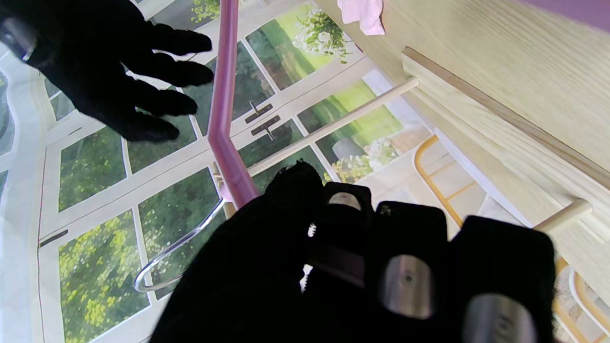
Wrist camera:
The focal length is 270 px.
the hook at pixel x=168, y=254 / the dowel at pixel x=332, y=125 distance (centimetres): 39
which farther the dowel at pixel x=332, y=125 vs the hook at pixel x=168, y=254: hook
foreground pick, the point at x=144, y=325 vs the point at x=600, y=257: point at x=600, y=257
distance camera to the point at x=547, y=137 (centimetres): 25
